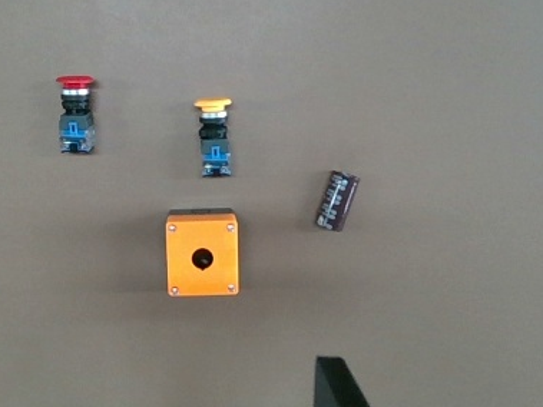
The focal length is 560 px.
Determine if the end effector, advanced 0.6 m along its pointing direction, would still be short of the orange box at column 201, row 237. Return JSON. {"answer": false}
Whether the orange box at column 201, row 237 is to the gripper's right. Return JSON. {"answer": true}
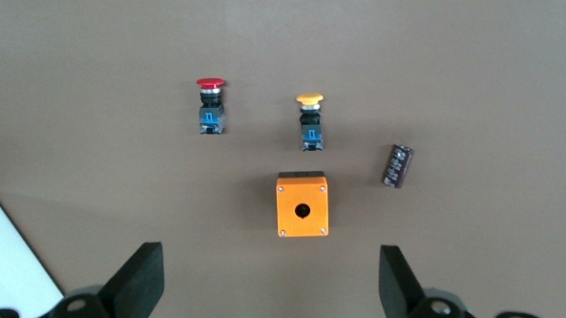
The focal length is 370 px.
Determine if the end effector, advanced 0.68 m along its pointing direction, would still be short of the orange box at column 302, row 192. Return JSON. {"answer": false}
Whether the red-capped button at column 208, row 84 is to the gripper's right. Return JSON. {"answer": false}
